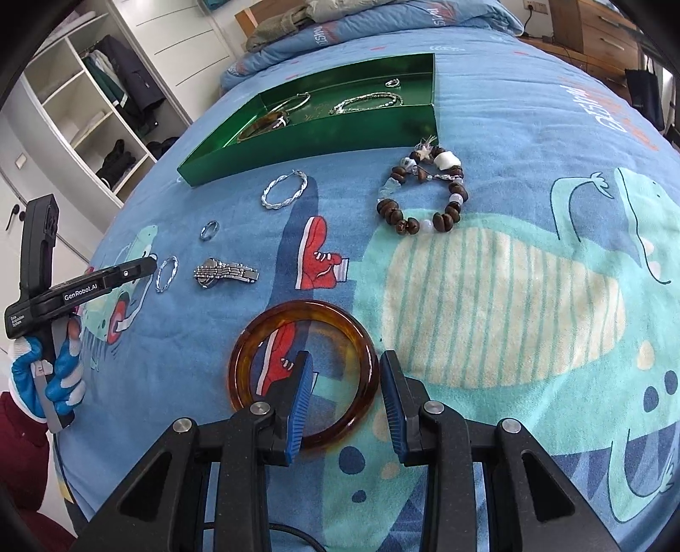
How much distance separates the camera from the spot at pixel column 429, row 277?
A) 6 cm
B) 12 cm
B)
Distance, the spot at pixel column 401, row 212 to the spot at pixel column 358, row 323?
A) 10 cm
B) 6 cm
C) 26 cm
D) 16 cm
B)
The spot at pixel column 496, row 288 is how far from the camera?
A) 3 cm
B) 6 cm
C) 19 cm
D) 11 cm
D)
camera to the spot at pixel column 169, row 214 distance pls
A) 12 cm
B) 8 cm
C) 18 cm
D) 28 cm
D)
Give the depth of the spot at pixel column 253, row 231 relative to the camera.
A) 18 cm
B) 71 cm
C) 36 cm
A)
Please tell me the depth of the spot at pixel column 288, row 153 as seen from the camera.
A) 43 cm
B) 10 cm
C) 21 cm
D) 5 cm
C)
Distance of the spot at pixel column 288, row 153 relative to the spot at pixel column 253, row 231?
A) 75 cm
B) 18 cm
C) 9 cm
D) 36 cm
C)
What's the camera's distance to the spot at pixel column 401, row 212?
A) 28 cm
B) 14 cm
B)
